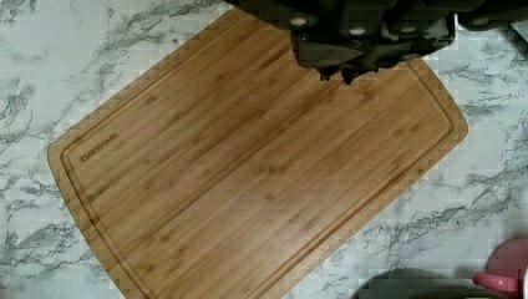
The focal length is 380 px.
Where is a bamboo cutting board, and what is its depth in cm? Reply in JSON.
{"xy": [249, 168], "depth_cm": 42.9}
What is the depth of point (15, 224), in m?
0.435
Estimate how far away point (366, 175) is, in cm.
42.5
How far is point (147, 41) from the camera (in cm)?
48.5
